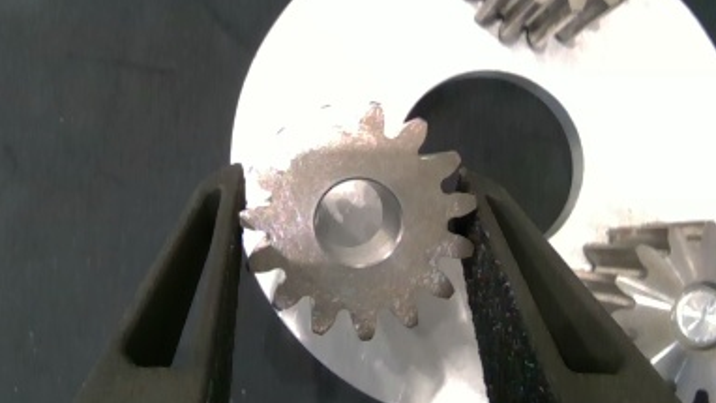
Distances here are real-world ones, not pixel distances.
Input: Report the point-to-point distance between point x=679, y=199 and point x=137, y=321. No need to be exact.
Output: ~0.15 m
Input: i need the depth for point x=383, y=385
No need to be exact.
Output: ~0.16 m
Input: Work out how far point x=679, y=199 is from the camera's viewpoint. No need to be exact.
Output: ~0.17 m
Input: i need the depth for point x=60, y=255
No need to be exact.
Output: ~0.16 m
